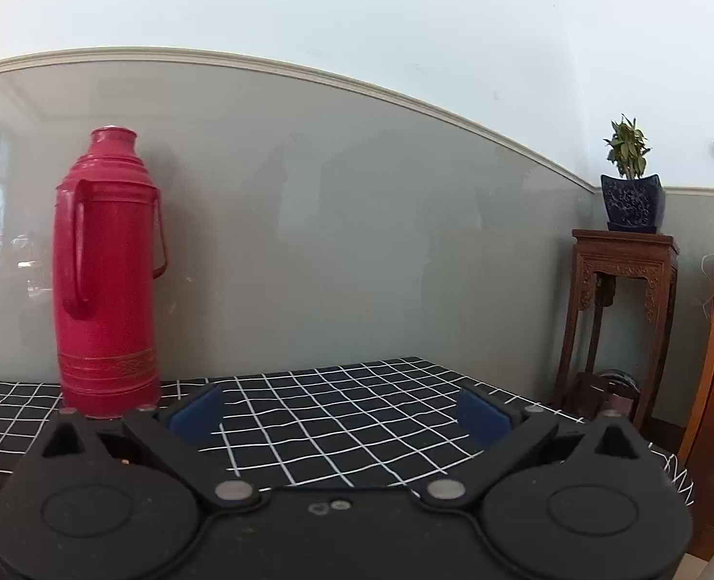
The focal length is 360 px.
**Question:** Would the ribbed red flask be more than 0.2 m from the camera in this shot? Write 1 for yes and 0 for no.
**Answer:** 1

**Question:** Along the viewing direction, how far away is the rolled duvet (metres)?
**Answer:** This photo doesn't show any rolled duvet.

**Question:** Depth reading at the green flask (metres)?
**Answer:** This image doesn't seem to have a green flask in it.

